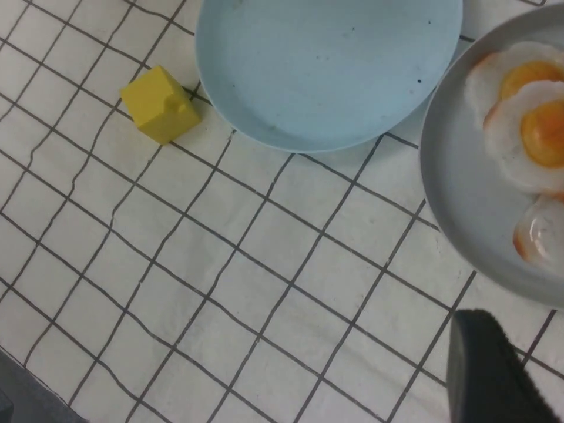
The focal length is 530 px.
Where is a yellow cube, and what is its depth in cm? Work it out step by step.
Pixel: (159, 104)
Opposite edges: (134, 122), (184, 89)
Size in the image = √((184 - 134)² + (122 - 89)²) = 60 px
True size ≈ 4.2 cm
Distance = focal length × true size / size in the image = 530 × 4.2 / 60 = 37.1 cm
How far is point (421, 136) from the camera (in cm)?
33.0
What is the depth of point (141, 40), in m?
0.424
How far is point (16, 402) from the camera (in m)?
0.477
